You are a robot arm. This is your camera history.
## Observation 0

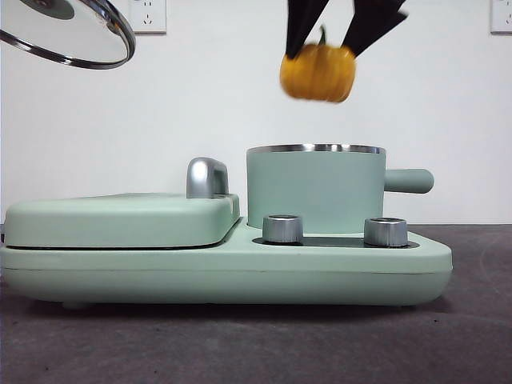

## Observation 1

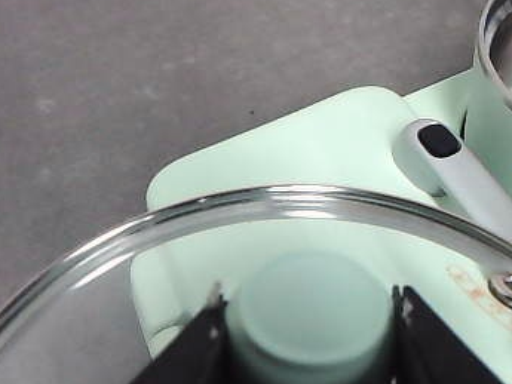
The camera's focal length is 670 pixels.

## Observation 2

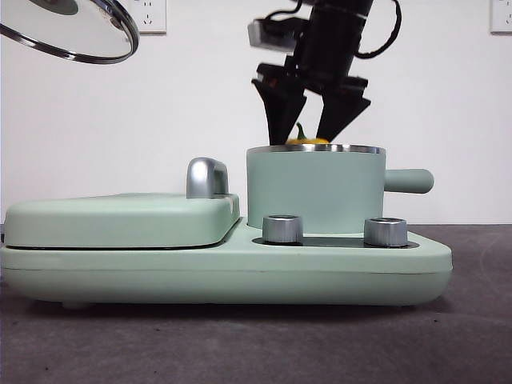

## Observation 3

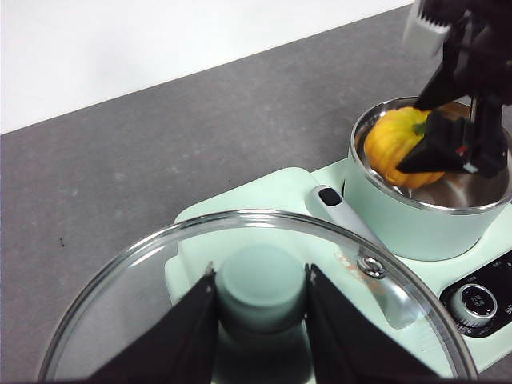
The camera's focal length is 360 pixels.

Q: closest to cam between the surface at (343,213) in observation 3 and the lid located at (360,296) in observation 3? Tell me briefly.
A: Looks like the lid located at (360,296) in observation 3.
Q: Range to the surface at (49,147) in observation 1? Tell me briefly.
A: Roughly 52.2cm from the viewpoint.
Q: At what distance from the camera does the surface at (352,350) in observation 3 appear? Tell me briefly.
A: I'd estimate 7.3cm.
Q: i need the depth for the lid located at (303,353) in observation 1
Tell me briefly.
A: That's 10.0cm.
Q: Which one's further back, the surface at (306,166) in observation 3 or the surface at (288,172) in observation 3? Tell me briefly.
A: I'd go with the surface at (306,166) in observation 3.
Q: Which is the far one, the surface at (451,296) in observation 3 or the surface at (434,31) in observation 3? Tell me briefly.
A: That's the surface at (451,296) in observation 3.
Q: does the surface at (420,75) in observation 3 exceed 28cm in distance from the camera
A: Yes.
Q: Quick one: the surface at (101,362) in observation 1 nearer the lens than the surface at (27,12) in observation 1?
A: Yes.
